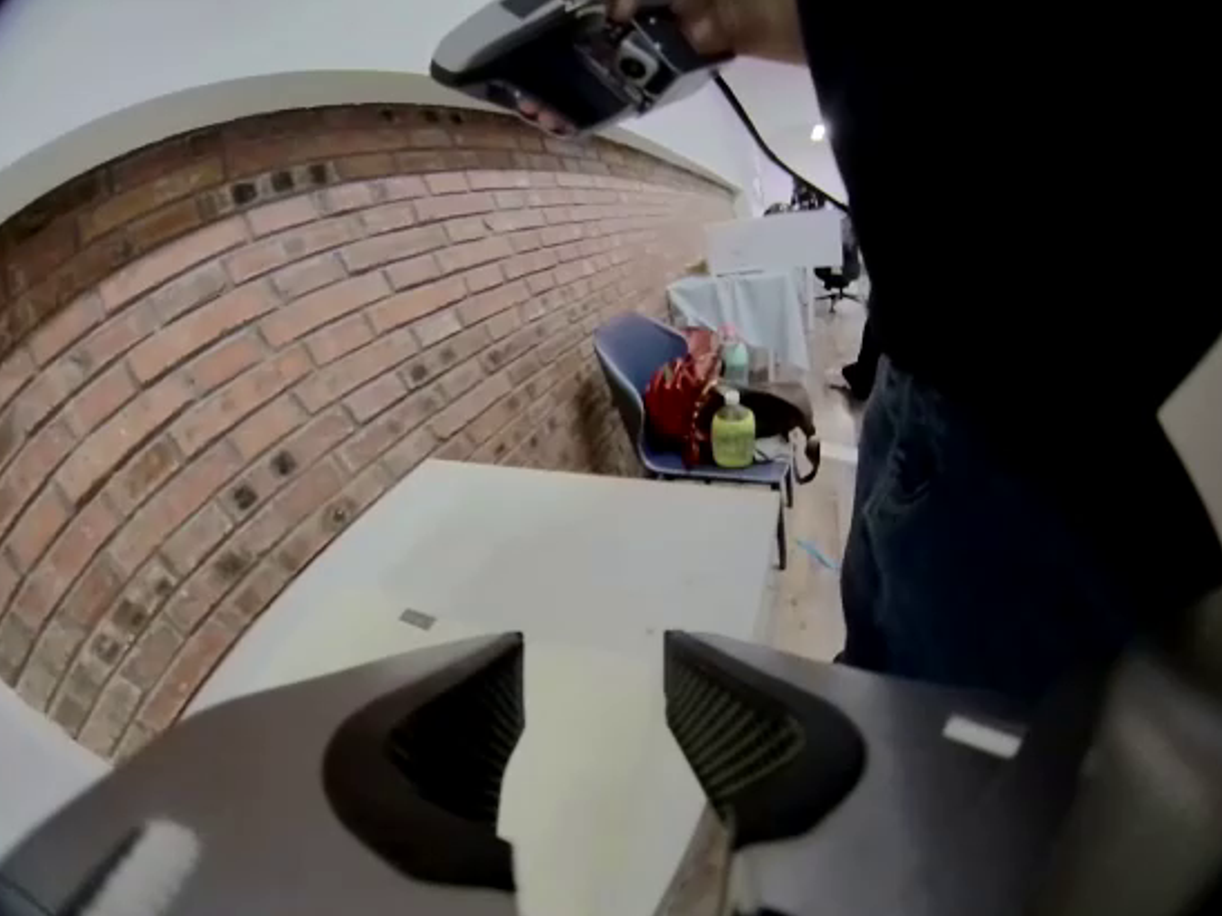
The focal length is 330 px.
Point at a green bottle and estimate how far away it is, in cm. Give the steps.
Pixel: (733, 425)
Endpoints: (732, 389), (732, 468)
Span in the image = 468 − 389 = 79 px
Actual span ≈ 19.2 cm
Depth = focal length × actual span ÷ span in the image = 330 × 19.2 ÷ 79 = 80.2 cm
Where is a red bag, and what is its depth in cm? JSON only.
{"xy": [678, 392], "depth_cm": 86.0}
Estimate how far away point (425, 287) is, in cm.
57.1
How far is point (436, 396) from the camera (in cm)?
62.7
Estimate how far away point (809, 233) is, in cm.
114.4
